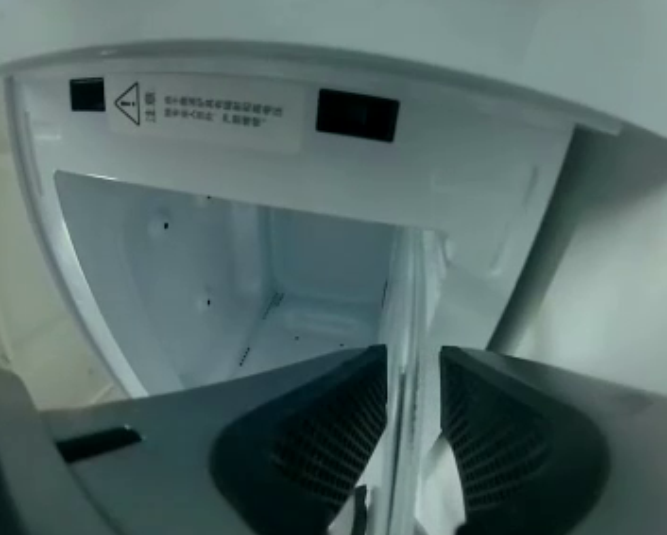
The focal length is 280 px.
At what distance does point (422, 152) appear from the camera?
0.073 metres

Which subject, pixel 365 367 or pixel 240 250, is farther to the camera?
pixel 240 250

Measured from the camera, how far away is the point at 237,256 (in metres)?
0.362

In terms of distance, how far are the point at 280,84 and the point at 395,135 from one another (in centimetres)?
3.5

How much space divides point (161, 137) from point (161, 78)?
0.062ft

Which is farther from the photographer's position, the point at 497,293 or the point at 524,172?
the point at 497,293

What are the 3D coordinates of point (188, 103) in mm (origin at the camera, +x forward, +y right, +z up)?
(78, -47, 47)

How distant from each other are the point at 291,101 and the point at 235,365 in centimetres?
34.1

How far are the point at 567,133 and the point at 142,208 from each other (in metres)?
0.254

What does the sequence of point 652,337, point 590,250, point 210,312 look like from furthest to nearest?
1. point 210,312
2. point 590,250
3. point 652,337

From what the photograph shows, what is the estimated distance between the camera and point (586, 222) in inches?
2.94

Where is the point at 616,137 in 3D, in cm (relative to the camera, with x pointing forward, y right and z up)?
(5.5, 8.8, 3.8)

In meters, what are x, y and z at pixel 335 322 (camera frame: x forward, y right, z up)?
(0.438, 0.002, -0.082)

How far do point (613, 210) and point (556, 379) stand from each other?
0.057 meters

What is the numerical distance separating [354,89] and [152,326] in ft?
0.741

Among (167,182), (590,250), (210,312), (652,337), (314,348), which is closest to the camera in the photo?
(652,337)

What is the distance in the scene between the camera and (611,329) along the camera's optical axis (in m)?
0.064

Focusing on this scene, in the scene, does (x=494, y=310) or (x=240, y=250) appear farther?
(x=240, y=250)

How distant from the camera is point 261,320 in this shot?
422 millimetres

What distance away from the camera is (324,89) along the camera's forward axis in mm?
68

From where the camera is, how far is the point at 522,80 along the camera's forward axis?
0.033m

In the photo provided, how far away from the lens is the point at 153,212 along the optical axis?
8.42 inches

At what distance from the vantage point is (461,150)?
0.070 m
